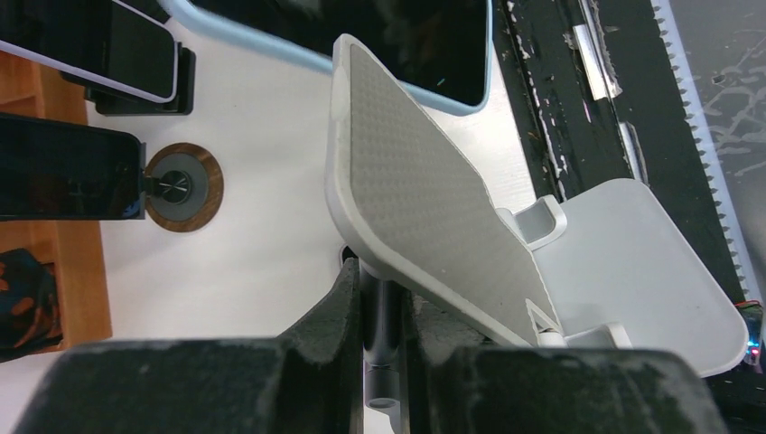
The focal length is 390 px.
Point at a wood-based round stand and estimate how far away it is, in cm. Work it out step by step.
Pixel: (184, 201)
Endpoints: (184, 143), (184, 231)
Size in pixels = 231 - 143 = 88 px
True size ≈ 9.2 cm
Distance from the camera = focal length · true size / size in pixels = 390 · 9.2 / 88 = 40.8 cm
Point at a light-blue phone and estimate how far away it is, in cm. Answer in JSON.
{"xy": [426, 36], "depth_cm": 17.5}
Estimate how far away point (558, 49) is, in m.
0.348
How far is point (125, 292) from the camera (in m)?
0.417
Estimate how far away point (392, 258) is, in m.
0.061
